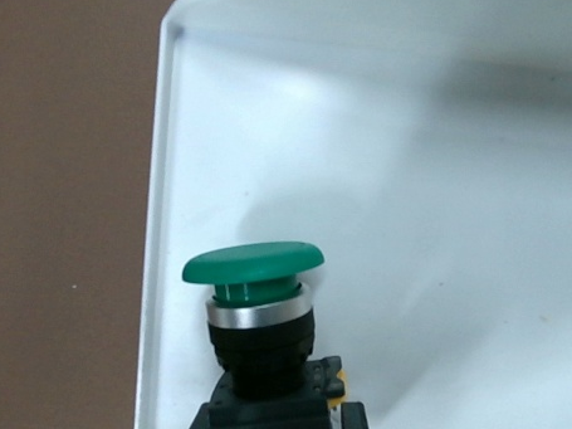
Give me the range from the camera to the green-capped button at pixel x=254, y=268. Use centimeters. Roughly is fine. Say it as you would aloud.
=> fourteen centimetres
distance from camera to the spot at pixel x=20, y=121? Use centimeters. Roughly is fine. Say it as you would aloud.
=> twenty-five centimetres
Between the spot at pixel x=43, y=82 and the spot at pixel x=414, y=422, which is nearer the lens?
=> the spot at pixel x=414, y=422
how far apart the spot at pixel x=414, y=422 and the green-capped button at pixel x=254, y=268
Use centimeters. Roughly is fine. Say it as you would aloud.
=> twelve centimetres
What is the distance between the camera and the spot at pixel x=47, y=219? Use centimeters. Roughly is fine. Say it as you would aloud.
=> twenty-five centimetres
How far do you reckon the spot at pixel x=10, y=229 is from the spot at pixel x=235, y=274? Use centimeters. Roughly is fine. Say it as you would aloud.
=> seventeen centimetres
Distance of the spot at pixel x=20, y=121 relative to the spot at pixel x=43, y=82? Use centimeters. Roughly is fine. Say it as you would aloud.
=> two centimetres
Guess how far the spot at pixel x=10, y=229 is from the lens. Use centimeters. Roughly is fine. Say it as you would aloud.
=> twenty-five centimetres
